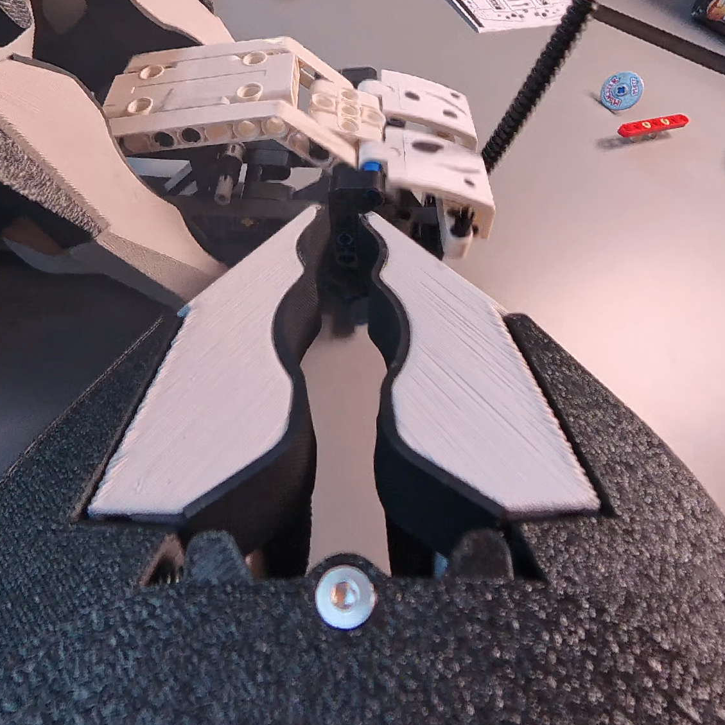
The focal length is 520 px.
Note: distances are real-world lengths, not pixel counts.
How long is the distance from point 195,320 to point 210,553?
0.044 m

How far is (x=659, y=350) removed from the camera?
0.227m

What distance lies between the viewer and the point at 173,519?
0.067 m

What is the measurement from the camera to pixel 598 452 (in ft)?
0.247

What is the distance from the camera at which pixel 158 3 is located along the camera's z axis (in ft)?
0.452

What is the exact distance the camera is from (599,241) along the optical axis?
0.817ft

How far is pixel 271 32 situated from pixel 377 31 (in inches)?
2.64

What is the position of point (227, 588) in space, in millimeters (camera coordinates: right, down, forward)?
(-14, 22, 57)

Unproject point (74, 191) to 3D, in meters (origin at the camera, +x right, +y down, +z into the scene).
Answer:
(-0.067, -0.041, 0.114)

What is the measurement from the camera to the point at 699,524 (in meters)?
0.068

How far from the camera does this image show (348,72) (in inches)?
6.26

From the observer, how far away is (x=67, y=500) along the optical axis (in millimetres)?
68

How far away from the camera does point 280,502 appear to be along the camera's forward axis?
76 millimetres

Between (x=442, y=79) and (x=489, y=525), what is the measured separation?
284mm

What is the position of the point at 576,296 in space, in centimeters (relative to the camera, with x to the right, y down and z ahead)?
(9.5, -3.1, 23.0)

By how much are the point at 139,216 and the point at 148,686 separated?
0.109 metres
